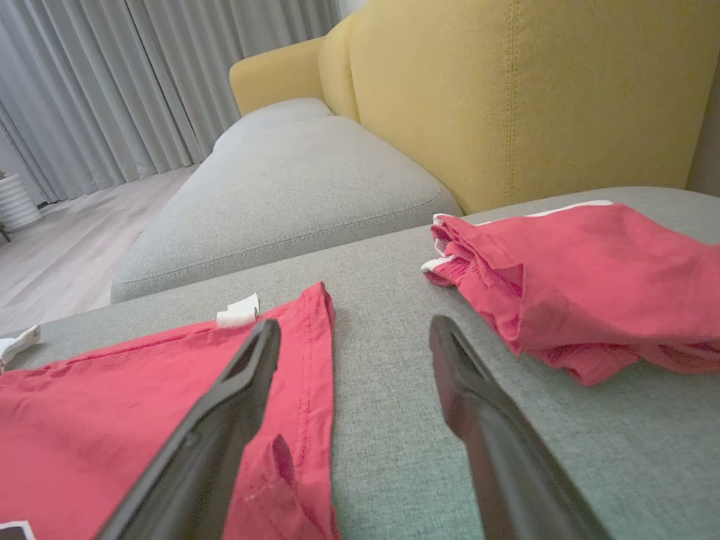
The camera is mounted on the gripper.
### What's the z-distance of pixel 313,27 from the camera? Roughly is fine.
around 319 cm

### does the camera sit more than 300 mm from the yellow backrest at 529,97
yes

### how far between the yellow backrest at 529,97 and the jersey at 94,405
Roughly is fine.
around 52 cm

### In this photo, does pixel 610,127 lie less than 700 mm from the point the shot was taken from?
yes

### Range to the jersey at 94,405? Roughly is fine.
around 20 cm

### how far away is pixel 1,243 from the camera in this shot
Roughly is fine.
around 242 cm

